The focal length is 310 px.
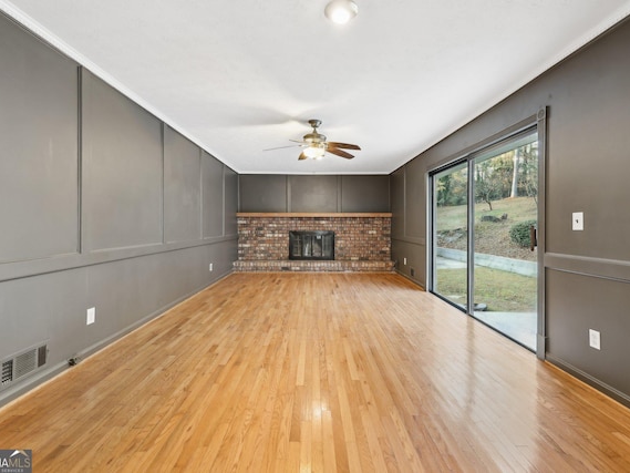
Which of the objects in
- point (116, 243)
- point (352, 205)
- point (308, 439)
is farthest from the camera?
point (352, 205)

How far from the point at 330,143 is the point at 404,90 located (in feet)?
4.15

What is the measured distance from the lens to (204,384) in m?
2.14

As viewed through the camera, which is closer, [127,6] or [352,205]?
[127,6]

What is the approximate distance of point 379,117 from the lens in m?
3.80

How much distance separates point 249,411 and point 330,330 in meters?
1.53

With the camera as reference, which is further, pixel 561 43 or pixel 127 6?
pixel 561 43

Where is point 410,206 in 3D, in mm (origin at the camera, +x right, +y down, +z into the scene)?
(1899, -595, 6148)

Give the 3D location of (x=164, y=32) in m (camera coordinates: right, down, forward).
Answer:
(-1.04, -1.41, 2.15)

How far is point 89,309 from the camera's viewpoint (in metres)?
2.61

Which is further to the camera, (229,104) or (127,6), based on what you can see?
(229,104)

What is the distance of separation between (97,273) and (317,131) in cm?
305

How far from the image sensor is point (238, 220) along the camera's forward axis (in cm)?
758

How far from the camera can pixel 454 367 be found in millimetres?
2421

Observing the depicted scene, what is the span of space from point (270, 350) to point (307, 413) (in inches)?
39.2

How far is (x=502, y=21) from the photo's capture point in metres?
2.02

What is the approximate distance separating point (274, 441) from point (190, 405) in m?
0.63

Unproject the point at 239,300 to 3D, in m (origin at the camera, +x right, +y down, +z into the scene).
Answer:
(-1.11, 0.95, 4.56)

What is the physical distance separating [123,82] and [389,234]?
6163 millimetres

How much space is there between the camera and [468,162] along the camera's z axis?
390 cm

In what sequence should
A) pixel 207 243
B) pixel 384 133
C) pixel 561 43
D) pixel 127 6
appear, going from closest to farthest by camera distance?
pixel 127 6, pixel 561 43, pixel 384 133, pixel 207 243

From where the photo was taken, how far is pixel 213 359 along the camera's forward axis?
2.55 meters

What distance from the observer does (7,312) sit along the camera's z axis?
6.27ft
